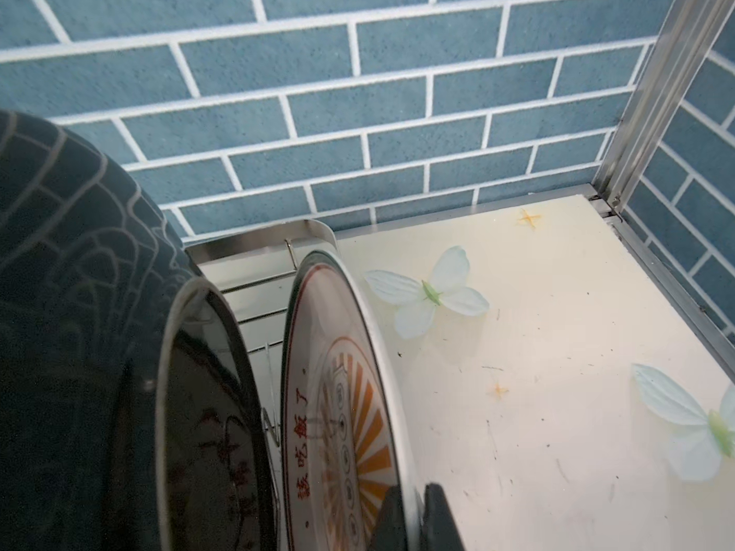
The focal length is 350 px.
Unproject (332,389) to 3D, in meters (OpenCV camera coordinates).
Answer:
(-0.015, 0.052, 0.168)

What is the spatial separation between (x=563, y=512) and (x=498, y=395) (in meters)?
0.082

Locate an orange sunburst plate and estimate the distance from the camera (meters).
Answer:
(334, 418), 0.167 meters

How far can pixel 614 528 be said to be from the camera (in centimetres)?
19.6

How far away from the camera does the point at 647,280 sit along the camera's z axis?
306mm

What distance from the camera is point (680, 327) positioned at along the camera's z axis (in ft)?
0.892

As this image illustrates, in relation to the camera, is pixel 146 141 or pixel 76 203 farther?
pixel 146 141

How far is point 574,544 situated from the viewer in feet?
0.637

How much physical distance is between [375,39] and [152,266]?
0.852 feet

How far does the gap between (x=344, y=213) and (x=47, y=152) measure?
1.049 ft

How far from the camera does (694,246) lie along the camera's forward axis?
1.099ft

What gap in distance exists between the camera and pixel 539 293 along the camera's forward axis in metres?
0.312

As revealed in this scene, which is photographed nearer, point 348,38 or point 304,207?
point 348,38

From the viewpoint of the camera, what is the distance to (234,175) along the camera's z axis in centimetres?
35.3

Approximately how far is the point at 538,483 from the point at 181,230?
0.386 metres

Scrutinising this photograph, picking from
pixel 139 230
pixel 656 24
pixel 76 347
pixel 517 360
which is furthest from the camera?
pixel 656 24

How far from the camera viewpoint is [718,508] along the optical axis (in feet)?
0.632

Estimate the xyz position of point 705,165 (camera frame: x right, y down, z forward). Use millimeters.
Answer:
(330, -102, 313)

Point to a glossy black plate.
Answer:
(215, 435)
